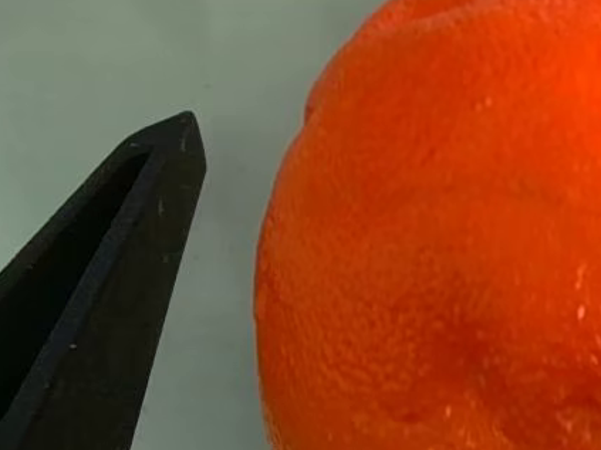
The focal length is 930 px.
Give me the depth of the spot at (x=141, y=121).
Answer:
0.154 m.
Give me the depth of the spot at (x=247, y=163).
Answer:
0.151 m.
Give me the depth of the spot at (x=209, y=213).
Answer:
0.153 m.
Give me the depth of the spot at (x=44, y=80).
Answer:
0.157 m.
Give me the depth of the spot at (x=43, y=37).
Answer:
0.155 m.
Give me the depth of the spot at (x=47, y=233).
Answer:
0.108 m.
